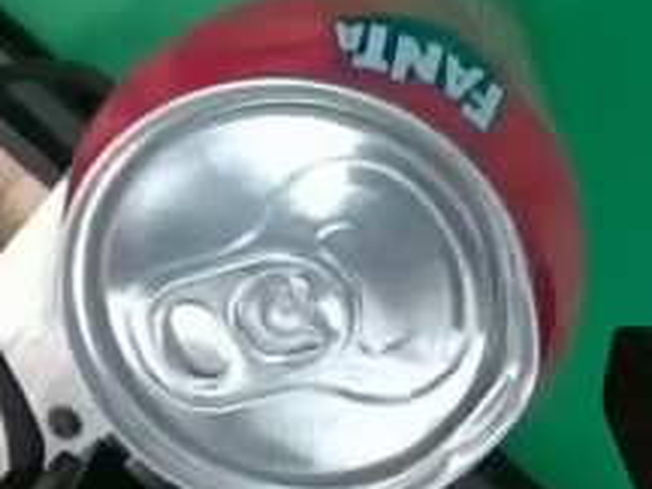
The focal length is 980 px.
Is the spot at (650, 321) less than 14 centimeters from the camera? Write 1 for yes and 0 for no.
0

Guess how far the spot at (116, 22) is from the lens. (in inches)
9 inches

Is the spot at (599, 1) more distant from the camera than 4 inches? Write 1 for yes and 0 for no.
1

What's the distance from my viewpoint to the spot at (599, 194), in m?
0.22 meters

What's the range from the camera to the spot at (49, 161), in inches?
9 inches

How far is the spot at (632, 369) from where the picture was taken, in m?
0.11 meters

